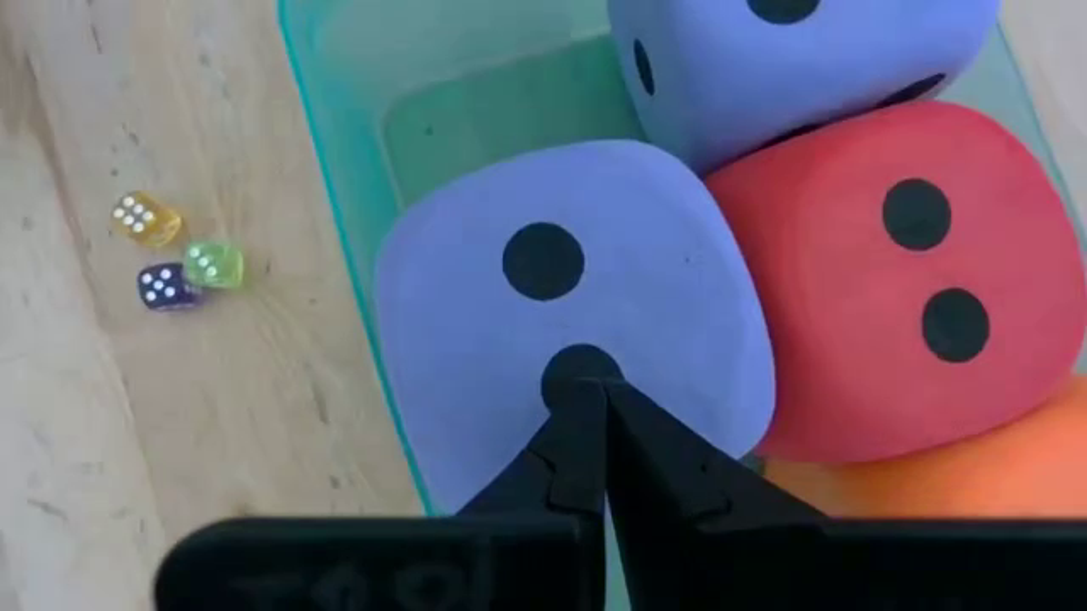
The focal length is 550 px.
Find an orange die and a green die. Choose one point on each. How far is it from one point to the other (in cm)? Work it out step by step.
Orange die: at (148, 221), depth ≈ 17.8 cm
Green die: at (213, 260), depth ≈ 18.1 cm
Gap in the image plane ≈ 2.3 cm
Depth gap = 18.1 − 17.8 = 0.3 cm
Total distance = √(gap in the image plane² + depth gap²) = √(2.3² + 0.3²) = 2.3 cm
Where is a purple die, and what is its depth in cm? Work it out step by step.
Pixel: (167, 294)
Edges: (166, 263), (171, 309)
Span in pixels = √((171 − 166)² + (309 − 263)²) = 46 px
Real span ≈ 1.5 cm
Depth = focal length × real span / span in pixels = 550 × 1.5 / 46 = 17.9 cm
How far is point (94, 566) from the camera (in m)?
0.176
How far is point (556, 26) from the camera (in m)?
0.200
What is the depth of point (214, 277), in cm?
18.1
